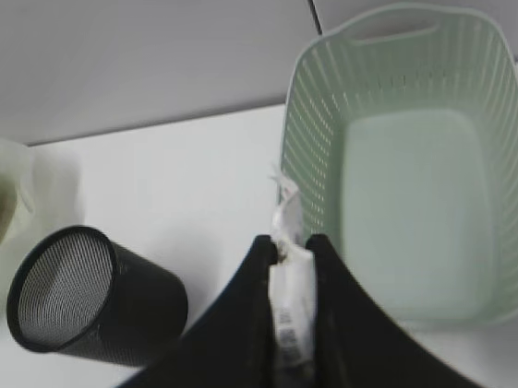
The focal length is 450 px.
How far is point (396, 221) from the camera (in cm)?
35.0
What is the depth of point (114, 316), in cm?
29.5
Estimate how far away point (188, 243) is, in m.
0.394
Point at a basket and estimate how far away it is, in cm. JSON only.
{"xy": [409, 156], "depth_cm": 37.0}
